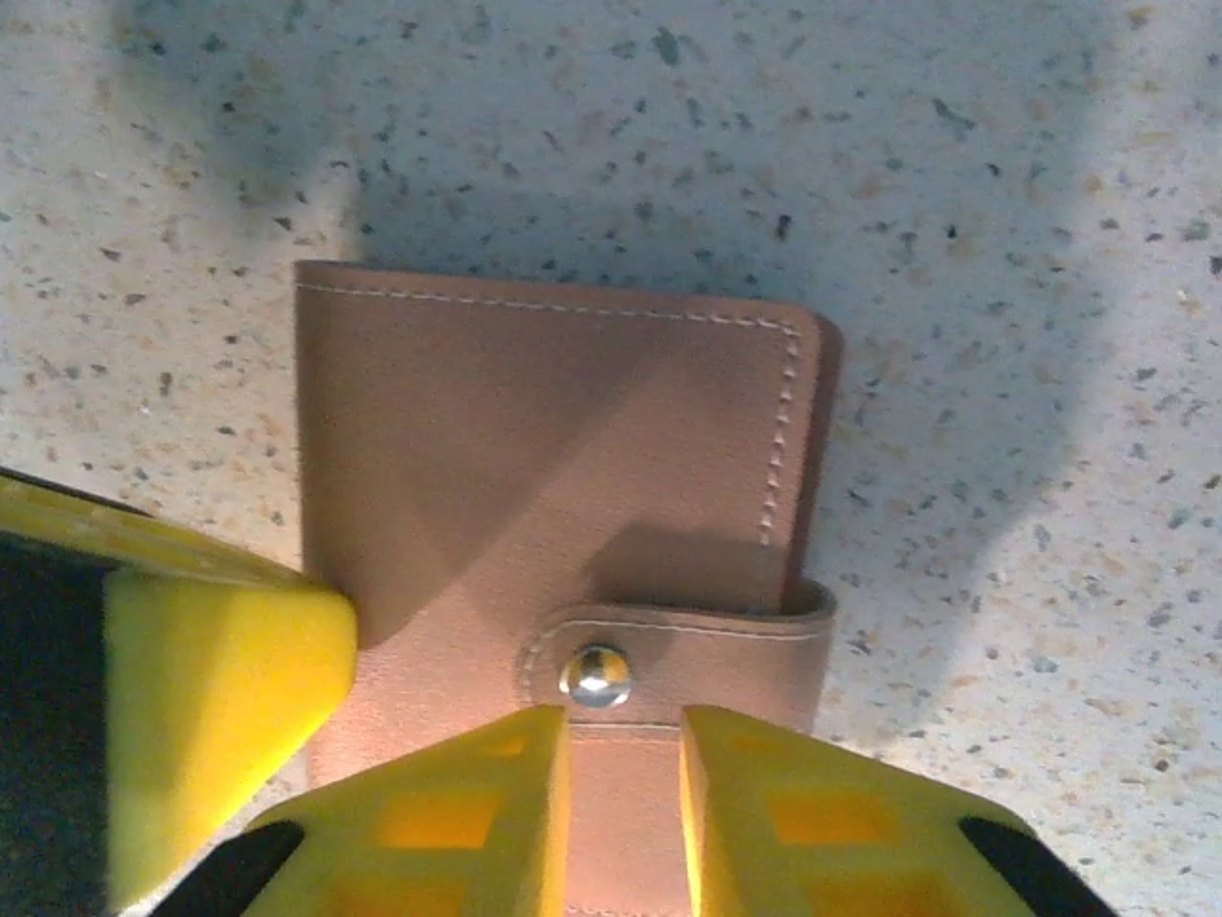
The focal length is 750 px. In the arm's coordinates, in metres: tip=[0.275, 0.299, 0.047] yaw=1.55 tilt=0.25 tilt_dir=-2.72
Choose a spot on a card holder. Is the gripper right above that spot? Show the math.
Card holder: at (537, 440)
Where the gripper would land: (635, 687)
Error right in the image: about -0.013 m
Error up in the image: about 0.036 m
Image right, in the arm's axes = (cos(yaw), sin(yaw)) = (cos(1.55), sin(1.55)) = (0.021, 1.000)
Image up, in the arm's axes = (-sin(yaw), cos(yaw)) = (-1.000, 0.021)
Move = error right * image right + error up * image up = -0.013 * (0.021, 1.000) + 0.036 * (-1.000, 0.021) = (-0.036, -0.012) m
New position = tip + move = (0.275, 0.299) + (-0.036, -0.012) = (0.239, 0.287) m
Length of the move = sqrt((-0.036)^2 + (-0.012)^2) = 0.038 m
Lined up (within 0.02 m)? 0.038 >= 0.02, so no
